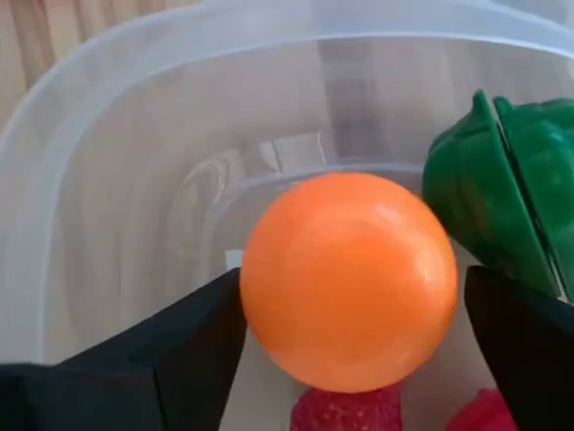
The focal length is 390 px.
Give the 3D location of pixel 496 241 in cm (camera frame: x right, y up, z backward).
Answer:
(4.8, -0.6, -8.5)

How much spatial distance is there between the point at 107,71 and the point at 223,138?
4.2 cm

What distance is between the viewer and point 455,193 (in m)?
0.09

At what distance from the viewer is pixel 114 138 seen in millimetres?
128

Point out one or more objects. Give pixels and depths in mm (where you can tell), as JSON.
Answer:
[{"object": "orange ball", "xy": [347, 281], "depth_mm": 80}, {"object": "clear round tub", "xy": [49, 132]}, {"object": "green pepper", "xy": [545, 196], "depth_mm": 77}]

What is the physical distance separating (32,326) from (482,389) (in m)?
0.14

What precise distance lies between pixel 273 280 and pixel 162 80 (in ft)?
0.26

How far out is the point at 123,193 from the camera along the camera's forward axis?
0.417 ft

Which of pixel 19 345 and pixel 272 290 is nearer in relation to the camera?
pixel 272 290

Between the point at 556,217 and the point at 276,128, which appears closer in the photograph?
the point at 556,217

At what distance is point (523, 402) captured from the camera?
7.6cm

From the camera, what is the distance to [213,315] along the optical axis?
8.1 cm

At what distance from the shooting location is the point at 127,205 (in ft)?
0.42

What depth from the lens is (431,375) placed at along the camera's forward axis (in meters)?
0.12

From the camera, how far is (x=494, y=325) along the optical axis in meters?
0.09

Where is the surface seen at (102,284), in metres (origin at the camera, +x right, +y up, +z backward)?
(-0.058, -0.022, -0.127)

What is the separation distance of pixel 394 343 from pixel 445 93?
84 mm
